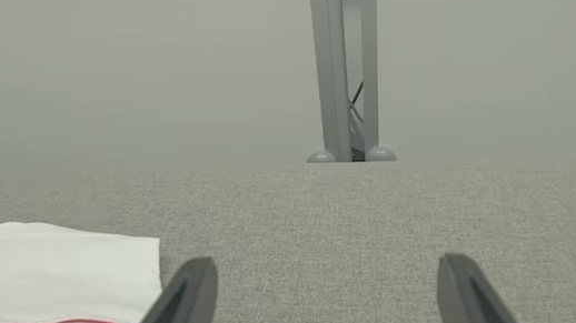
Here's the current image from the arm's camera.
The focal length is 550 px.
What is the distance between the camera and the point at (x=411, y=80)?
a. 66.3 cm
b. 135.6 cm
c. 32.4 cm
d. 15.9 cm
a
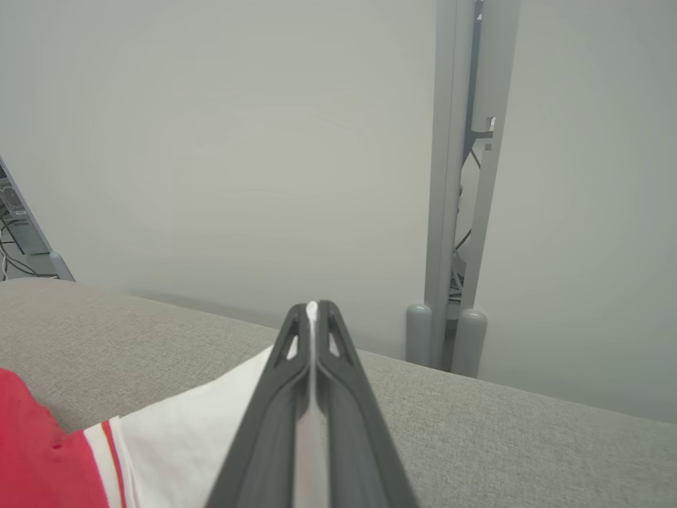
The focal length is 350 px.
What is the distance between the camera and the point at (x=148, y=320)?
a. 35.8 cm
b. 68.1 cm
a
